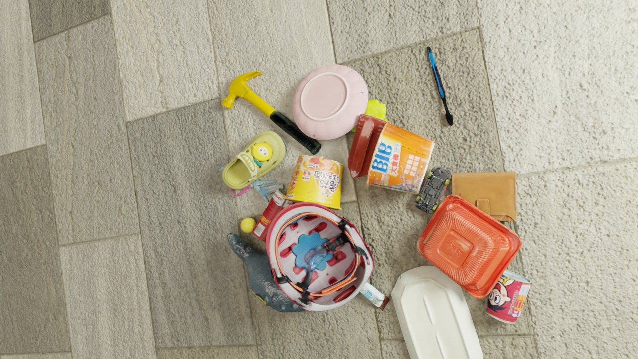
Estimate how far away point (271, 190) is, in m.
1.149
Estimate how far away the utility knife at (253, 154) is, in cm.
118.3
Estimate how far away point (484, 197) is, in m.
0.963
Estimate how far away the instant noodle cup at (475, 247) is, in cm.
95.1
